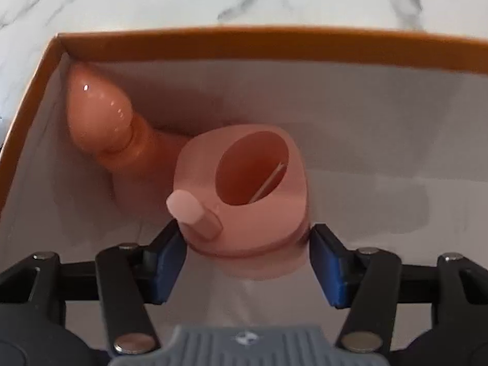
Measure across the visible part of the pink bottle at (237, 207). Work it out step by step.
Real size ~ 5.2 cm
Edge pixels: (234, 126), (241, 276)
Size in pixels = sqrt((241 - 234)**2 + (276 - 126)**2) = 150 px
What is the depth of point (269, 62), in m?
0.124
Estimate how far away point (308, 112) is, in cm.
14.6
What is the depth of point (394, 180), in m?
0.194
